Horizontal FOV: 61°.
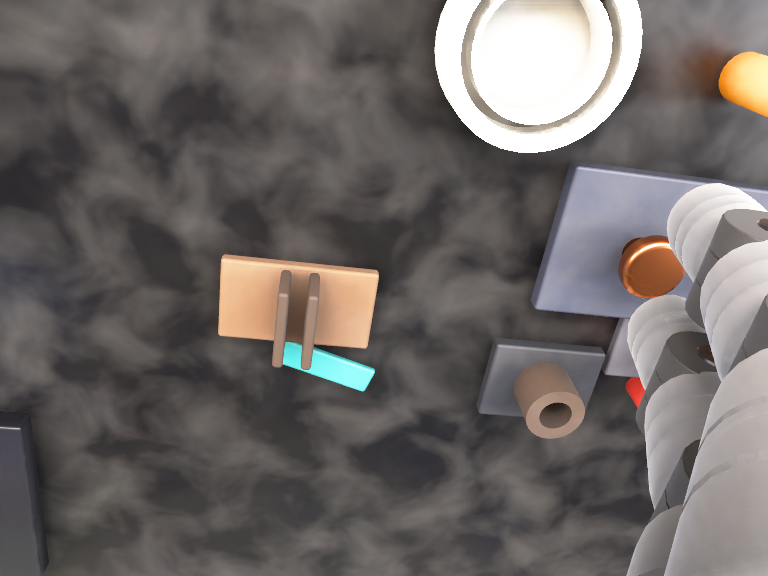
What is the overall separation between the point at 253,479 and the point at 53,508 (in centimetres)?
14.1

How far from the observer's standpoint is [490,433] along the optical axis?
452 millimetres

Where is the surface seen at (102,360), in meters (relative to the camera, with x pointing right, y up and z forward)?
(-0.172, -0.044, 0.403)

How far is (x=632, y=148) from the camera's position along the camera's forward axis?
1.186 feet

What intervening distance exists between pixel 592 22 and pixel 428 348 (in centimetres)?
20.6

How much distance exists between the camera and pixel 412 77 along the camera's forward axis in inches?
13.21

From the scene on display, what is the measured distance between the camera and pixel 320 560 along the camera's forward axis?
0.501 metres

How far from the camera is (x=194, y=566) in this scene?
0.495m

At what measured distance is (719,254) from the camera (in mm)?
128

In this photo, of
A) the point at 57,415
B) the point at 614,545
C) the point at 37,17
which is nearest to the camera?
the point at 37,17

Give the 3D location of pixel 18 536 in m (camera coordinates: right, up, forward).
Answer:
(-0.248, -0.169, 0.446)

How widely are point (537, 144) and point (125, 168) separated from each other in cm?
21.4

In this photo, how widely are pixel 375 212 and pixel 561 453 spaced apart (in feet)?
0.746

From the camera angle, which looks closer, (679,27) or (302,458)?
(679,27)

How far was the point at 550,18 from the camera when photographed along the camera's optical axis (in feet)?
1.040

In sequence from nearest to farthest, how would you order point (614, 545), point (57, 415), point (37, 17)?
point (37, 17) < point (57, 415) < point (614, 545)

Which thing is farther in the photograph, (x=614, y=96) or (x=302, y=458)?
(x=302, y=458)

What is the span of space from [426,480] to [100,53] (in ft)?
1.106

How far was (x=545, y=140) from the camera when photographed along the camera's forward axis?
0.325 metres

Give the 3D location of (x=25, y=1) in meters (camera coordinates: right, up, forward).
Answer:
(-0.167, 0.134, 0.307)

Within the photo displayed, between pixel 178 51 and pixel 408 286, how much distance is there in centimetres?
17.8

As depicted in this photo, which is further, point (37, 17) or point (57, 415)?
point (57, 415)

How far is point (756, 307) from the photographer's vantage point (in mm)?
102
